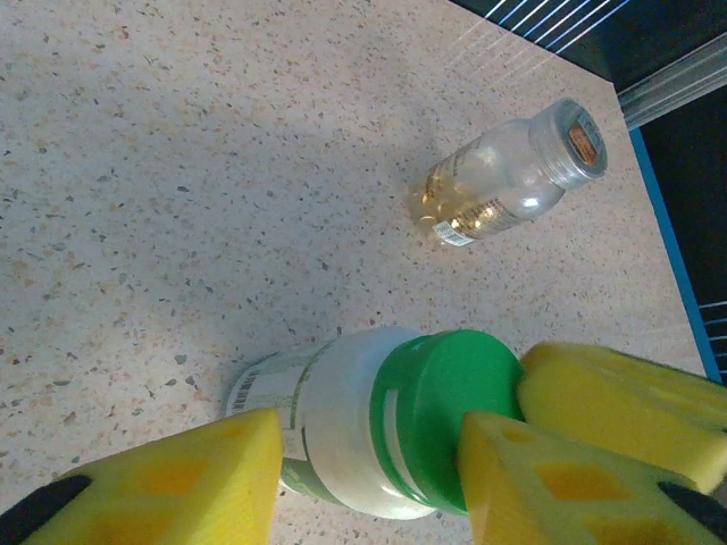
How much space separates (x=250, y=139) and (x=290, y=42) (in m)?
0.07

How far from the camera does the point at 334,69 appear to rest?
253 millimetres

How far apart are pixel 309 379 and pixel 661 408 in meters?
0.09

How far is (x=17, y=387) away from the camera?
0.447 feet

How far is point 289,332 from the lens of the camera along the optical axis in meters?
0.19

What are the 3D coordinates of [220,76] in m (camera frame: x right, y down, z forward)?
(-0.068, -0.093, 0.209)

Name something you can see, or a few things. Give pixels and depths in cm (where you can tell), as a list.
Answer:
- green cap (456,399): 10.1 cm
- clear glass bottle (499,182)
- white pill bottle (329,426): 11.7 cm

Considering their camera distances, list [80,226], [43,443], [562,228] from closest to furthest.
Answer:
[43,443]
[80,226]
[562,228]

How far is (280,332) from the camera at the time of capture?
7.56 inches

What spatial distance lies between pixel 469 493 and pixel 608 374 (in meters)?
0.04

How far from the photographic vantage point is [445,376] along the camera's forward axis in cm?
10.1

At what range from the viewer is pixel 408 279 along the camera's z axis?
243mm

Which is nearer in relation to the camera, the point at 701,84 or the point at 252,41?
the point at 252,41

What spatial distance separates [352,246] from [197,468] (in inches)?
6.53

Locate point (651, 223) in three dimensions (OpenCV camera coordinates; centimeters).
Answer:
(30.7, -5.2, 46.6)

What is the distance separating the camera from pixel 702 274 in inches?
19.57

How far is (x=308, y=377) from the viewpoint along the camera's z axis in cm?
13.4
